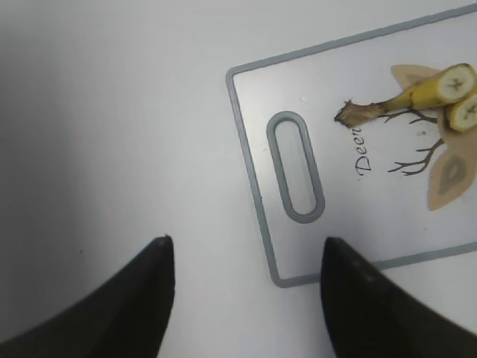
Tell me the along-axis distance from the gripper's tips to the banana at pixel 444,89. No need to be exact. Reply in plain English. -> Ignoring sideways offset, the banana at pixel 444,89 is ahead of the fingertips along the gripper's axis by 22 centimeters.
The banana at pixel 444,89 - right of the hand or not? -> yes
